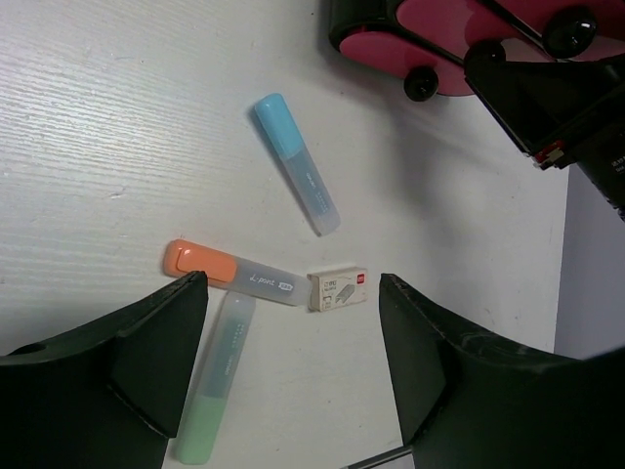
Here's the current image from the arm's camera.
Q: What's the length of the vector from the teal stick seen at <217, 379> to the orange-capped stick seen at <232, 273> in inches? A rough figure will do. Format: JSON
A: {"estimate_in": 3}
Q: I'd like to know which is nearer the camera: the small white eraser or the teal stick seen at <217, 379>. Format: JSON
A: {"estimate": "teal stick"}
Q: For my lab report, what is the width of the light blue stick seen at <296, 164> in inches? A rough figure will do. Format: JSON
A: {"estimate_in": 1}
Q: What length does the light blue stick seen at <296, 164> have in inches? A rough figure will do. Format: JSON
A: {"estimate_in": 5}
